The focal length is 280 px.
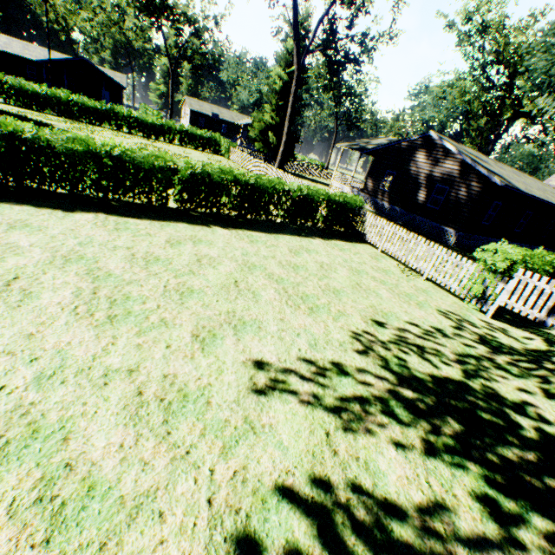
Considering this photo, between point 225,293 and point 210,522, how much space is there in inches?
160

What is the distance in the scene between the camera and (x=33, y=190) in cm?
845

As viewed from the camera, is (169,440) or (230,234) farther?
(230,234)

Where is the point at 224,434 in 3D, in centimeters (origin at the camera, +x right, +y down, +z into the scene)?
(-64, 188, 331)

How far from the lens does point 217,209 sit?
10.7 metres

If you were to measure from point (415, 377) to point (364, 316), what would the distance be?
75.1 inches

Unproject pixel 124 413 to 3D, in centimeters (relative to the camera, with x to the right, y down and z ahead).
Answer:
(-178, 158, 323)

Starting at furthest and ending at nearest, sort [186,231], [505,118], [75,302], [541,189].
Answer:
1. [505,118]
2. [541,189]
3. [186,231]
4. [75,302]

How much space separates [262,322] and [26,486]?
3.76m

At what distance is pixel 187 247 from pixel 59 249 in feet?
9.25

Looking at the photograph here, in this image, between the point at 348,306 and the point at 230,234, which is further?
the point at 230,234

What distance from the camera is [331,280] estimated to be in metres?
8.35

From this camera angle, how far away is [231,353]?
454 cm

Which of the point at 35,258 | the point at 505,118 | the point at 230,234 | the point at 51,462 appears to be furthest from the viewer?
the point at 505,118

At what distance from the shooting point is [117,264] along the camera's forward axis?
5992mm

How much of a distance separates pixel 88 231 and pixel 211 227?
12.1 feet

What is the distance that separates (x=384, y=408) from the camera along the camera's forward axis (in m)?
4.36

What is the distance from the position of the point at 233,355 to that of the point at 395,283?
7.08 metres

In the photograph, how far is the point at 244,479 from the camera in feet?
9.64

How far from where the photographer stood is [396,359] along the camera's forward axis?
18.4 feet

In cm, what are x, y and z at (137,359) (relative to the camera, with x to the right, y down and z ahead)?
(-199, 116, 394)

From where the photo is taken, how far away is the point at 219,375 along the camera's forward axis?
160 inches

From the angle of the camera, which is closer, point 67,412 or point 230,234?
point 67,412
